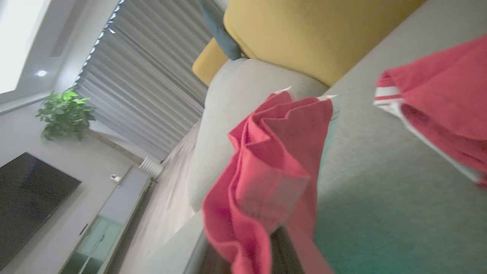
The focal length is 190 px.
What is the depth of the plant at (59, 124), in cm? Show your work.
Physical span ~ 73.1 cm
Edges: (49, 140), (77, 98)
Span in the image = sqrt((77 - 49)**2 + (140 - 98)**2) = 50 px
Depth = focal length * physical span / span in the image = 190 * 73.1 / 50 = 277.8 cm
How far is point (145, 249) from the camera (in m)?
1.669
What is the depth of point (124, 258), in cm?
198.2
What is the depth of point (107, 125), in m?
3.650
